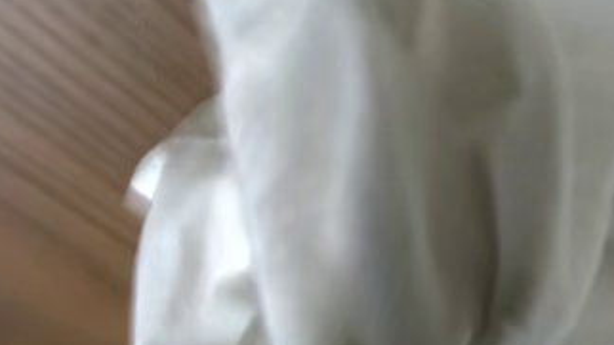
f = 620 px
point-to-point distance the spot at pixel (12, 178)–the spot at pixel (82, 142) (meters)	0.030
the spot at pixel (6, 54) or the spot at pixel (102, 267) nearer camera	spot at pixel (6, 54)
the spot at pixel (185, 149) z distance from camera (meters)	0.194
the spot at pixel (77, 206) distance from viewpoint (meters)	0.214
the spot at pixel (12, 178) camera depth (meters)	0.209
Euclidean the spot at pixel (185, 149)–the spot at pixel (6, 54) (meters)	0.055
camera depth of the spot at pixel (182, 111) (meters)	0.188
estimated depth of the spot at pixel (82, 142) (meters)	0.198
